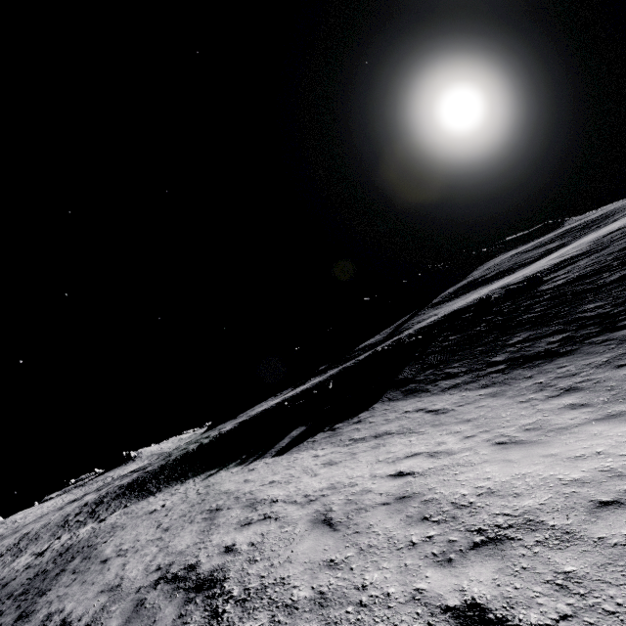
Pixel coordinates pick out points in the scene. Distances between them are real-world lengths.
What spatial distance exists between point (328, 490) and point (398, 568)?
407cm

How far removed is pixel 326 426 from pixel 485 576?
43.1 ft

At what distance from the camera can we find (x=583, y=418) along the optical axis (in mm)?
6176

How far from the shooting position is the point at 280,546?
20.0 feet

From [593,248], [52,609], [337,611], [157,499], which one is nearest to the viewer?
[337,611]

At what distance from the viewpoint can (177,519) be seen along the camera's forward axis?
11.6 m

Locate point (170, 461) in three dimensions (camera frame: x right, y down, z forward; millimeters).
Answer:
(-11722, 12206, 25781)

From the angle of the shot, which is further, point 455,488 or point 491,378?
point 491,378

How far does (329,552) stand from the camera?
5.14 metres

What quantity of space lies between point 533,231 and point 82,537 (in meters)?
97.6

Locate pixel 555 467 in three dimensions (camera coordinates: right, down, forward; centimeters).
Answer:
(369, 235, 477)

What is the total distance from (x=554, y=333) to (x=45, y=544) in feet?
100

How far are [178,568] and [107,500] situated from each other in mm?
22324

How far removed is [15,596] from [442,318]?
2738 cm

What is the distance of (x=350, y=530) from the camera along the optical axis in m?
5.51

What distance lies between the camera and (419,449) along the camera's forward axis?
808 centimetres

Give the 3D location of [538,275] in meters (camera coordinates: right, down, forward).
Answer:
(15.23, -2.54, 21.14)

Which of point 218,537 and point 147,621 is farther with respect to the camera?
point 218,537

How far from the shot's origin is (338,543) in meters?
5.27

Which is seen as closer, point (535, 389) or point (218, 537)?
point (218, 537)

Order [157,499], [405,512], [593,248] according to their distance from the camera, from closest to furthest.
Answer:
[405,512], [157,499], [593,248]

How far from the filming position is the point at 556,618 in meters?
2.58

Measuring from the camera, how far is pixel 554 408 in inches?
284
